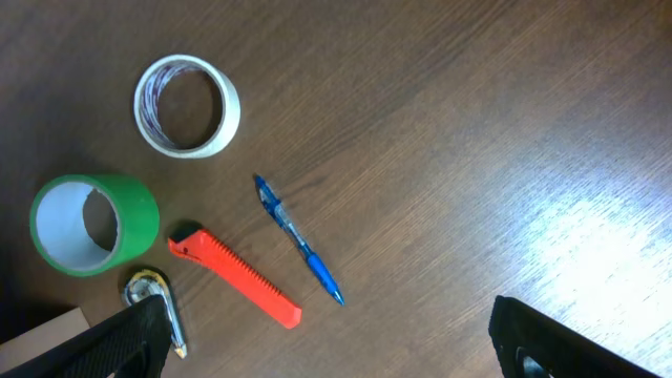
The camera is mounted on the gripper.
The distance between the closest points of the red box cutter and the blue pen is 0.03 m.
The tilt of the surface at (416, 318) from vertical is 90 degrees.
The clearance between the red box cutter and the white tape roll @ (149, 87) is 0.06 m.
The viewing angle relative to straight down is 7 degrees.
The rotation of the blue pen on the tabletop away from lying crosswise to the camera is 55 degrees.
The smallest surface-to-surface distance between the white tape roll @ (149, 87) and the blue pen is 0.04 m.
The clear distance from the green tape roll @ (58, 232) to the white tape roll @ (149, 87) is 0.04 m.
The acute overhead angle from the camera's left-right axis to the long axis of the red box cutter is 33 degrees.
